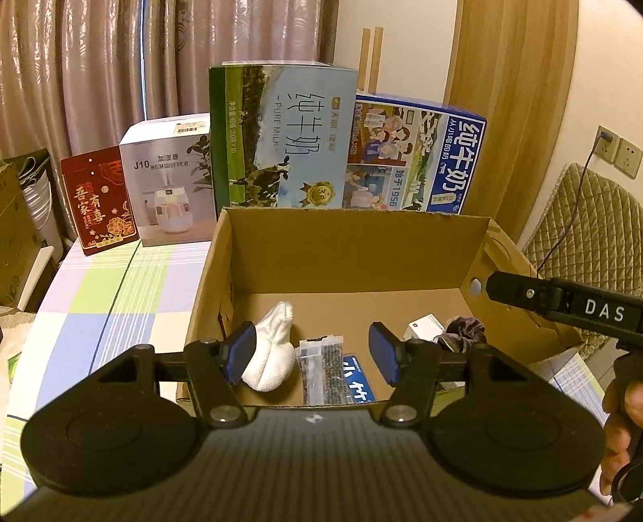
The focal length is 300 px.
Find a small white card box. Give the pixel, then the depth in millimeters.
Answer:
(426,326), 329 millimeters

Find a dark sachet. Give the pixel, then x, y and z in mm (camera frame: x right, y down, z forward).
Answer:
(321,365), at (7, 100, 261)

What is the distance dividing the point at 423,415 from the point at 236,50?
1327mm

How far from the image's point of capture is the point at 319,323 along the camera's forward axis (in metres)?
0.36

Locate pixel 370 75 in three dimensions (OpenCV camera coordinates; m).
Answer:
(0.175, -0.558, 0.800)

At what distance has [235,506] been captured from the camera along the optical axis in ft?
0.11

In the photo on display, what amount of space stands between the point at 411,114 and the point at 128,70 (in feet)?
3.89

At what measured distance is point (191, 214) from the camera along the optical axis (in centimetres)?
43.3

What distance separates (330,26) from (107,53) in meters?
0.98

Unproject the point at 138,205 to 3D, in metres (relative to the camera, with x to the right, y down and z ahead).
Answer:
(-0.267, -0.075, 0.395)

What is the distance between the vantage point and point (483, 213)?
2.511 feet

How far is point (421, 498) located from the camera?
3.6 cm

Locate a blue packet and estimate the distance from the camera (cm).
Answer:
[356, 379], 27.0 cm

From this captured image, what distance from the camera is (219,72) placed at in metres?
0.31

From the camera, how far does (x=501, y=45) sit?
0.46 meters

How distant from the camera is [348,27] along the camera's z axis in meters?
0.91

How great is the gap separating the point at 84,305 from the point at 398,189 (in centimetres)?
56.0

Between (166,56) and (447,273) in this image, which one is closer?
(447,273)

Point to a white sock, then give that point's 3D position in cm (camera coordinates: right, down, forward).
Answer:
[269, 352], at (-4.1, 8.8, 26.0)

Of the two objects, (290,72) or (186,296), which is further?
(186,296)

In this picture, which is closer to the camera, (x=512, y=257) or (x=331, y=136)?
(x=512, y=257)
